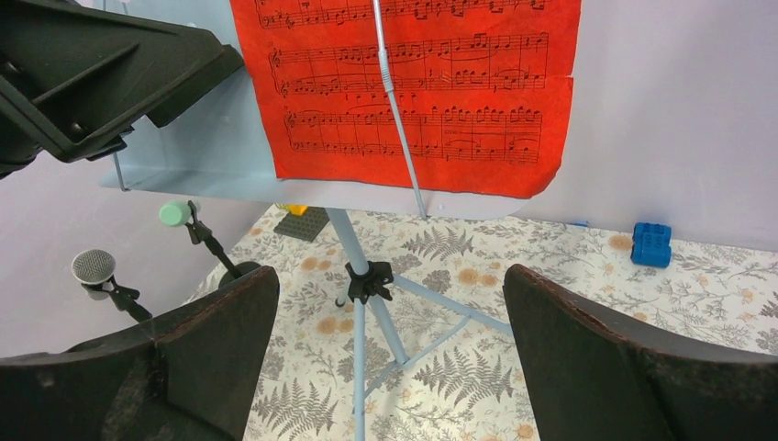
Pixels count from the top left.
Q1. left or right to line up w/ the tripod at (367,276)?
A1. left

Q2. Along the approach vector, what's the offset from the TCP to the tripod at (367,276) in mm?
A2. 174

